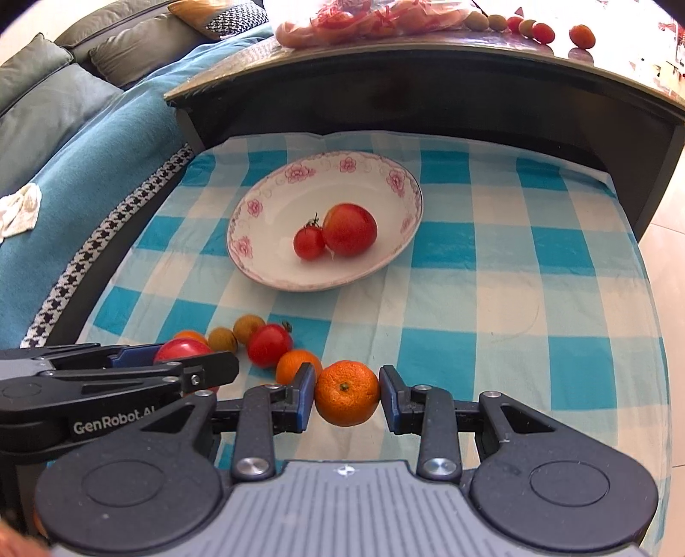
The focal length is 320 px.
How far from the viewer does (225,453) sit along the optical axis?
0.615 ft

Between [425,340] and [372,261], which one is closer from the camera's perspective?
[425,340]

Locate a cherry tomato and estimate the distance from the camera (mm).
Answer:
(308, 242), 271 mm

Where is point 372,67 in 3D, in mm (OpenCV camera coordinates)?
(27, -230, 255)

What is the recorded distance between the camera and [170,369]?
0.110m

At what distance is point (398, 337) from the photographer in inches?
9.21

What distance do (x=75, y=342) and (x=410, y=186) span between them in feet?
1.371

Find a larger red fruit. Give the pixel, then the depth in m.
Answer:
[349,229], 0.252 m

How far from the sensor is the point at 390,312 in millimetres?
248

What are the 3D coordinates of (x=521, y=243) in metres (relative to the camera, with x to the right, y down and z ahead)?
(0.159, -0.049, 0.253)

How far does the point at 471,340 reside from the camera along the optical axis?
0.219 meters

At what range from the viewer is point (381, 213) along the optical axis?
0.297 m

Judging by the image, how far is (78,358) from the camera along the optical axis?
0.142 m

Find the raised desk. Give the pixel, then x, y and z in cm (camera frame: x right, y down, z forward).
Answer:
(429, 46), at (7.6, -22.6, 21.3)

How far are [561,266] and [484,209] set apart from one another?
96 mm

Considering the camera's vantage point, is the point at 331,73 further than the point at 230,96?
No

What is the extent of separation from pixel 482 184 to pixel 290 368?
0.268 m

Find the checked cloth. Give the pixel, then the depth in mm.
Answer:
[493,309], 227 mm

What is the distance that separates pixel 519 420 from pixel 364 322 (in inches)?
6.95

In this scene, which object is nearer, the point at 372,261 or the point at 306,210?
the point at 372,261

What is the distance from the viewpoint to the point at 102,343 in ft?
0.909
